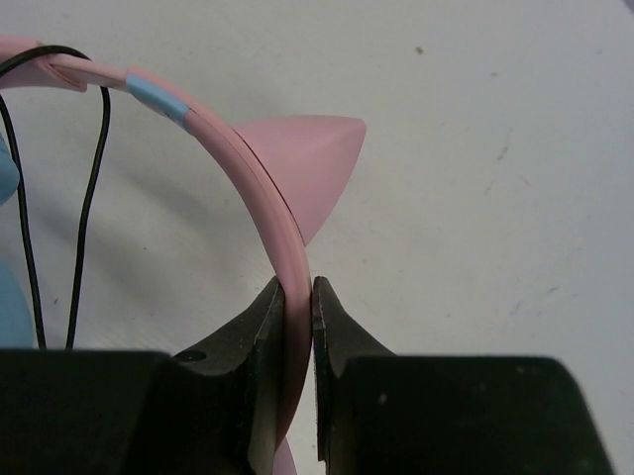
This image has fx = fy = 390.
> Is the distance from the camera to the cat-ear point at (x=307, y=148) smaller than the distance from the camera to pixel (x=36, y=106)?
Yes.
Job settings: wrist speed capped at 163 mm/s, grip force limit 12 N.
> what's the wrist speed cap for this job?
The wrist speed is capped at 163 mm/s.
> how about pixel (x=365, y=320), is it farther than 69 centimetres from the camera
No.
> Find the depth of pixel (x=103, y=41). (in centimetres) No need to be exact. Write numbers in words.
Twenty-five centimetres.
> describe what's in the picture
Black gripper fingers are closed around a cat-ear headband, with a thin cable and part of something blue at the left, over a pale, marked surface.
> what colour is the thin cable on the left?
Black
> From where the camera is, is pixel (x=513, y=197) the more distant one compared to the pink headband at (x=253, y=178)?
Yes.
